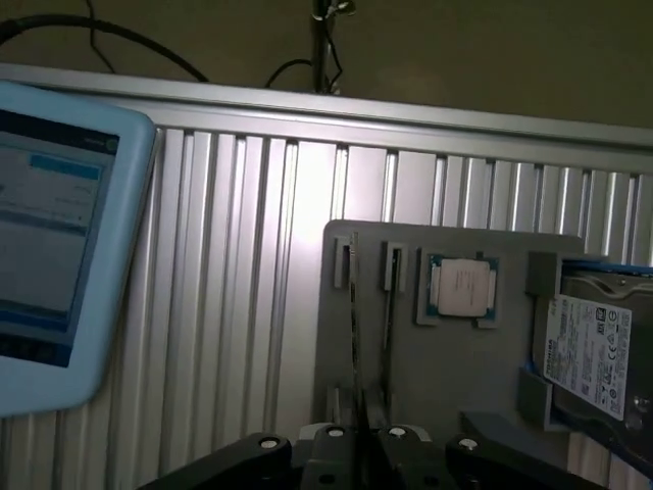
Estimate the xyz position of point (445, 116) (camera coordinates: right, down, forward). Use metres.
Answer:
(0.094, -0.105, 0.315)

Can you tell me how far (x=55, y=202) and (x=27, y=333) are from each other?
9.2cm

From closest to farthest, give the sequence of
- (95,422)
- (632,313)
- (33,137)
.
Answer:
(632,313)
(33,137)
(95,422)

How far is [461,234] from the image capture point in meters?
0.31

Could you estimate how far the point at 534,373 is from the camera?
0.31m

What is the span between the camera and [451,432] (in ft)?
1.03

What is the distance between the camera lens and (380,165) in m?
0.32

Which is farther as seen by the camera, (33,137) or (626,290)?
(33,137)

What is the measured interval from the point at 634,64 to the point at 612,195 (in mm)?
1260

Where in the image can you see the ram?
[355, 336]

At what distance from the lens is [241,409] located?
0.31 metres

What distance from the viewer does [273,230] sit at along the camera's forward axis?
313 mm

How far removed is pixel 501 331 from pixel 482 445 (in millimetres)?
238

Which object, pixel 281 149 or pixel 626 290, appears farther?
pixel 281 149

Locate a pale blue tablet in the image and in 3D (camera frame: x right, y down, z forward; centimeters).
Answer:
(50, 236), at (-19.1, -0.9, 27.6)

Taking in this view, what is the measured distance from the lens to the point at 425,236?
313mm

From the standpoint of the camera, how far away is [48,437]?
31.0 centimetres

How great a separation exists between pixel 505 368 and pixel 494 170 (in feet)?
0.52

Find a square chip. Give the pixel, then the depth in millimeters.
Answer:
[461, 286], 300 millimeters

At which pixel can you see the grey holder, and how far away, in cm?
(448, 378), 31.5 cm

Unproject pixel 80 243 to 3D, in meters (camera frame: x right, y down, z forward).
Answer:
(-0.170, -0.004, 0.276)
